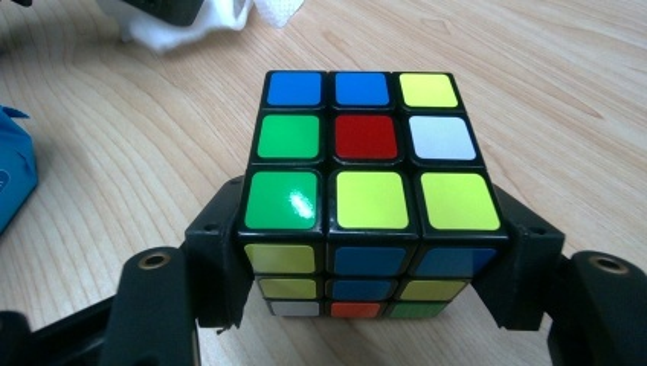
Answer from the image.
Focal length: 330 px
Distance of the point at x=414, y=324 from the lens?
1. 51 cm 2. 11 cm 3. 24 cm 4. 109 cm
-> 2.
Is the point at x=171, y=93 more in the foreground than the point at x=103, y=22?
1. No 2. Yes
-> 2.
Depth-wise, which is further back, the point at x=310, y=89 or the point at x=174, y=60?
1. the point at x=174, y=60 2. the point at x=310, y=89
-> 1.
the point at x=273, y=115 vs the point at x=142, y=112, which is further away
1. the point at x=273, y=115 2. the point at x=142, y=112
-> 2.
